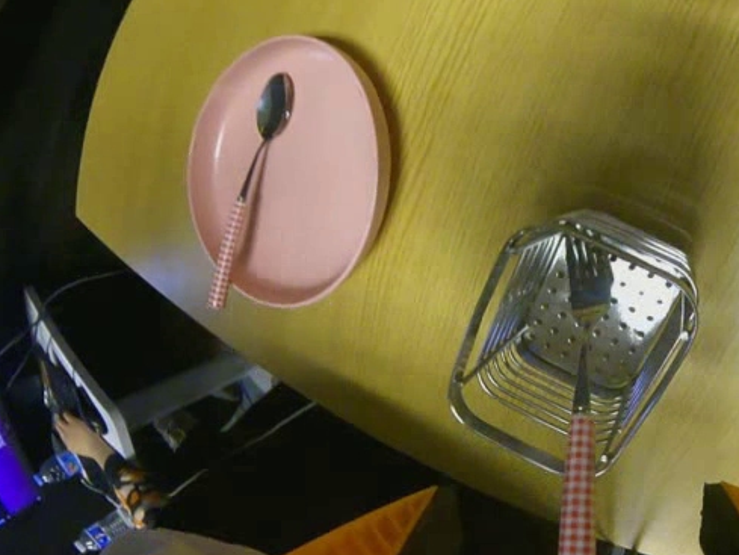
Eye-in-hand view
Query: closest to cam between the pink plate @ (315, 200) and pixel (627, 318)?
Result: Pixel (627, 318)
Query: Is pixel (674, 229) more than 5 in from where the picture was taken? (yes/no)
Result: Yes
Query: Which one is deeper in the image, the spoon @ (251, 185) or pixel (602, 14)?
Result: The spoon @ (251, 185)
